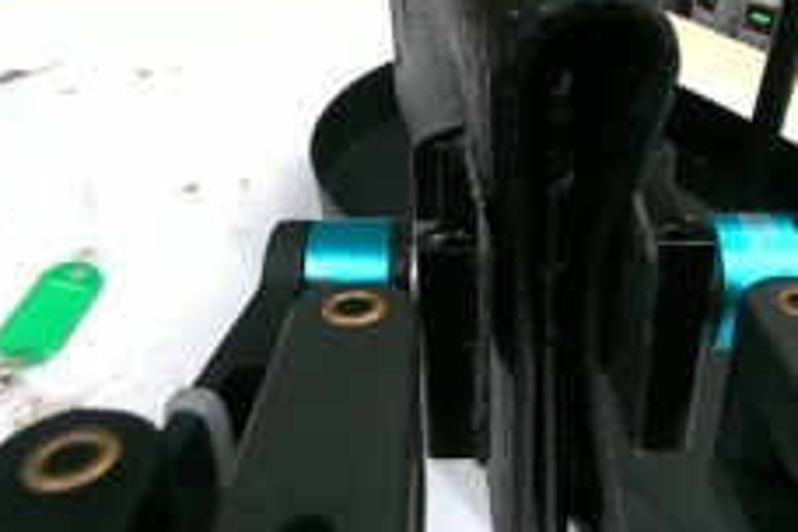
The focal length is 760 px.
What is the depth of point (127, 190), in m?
0.327
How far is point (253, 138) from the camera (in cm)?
35.7
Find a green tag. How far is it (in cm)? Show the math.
Position in the image: (47, 316)
Endpoints: (13, 361), (88, 264)
Apparent size = √((88 - 13)² + (361 - 264)²) = 123 px
Physical size ≈ 4.5 cm
Distance from the camera = focal length × physical size / apparent size = 760 × 4.5 / 123 = 27.8 cm
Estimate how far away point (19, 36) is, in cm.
44.9
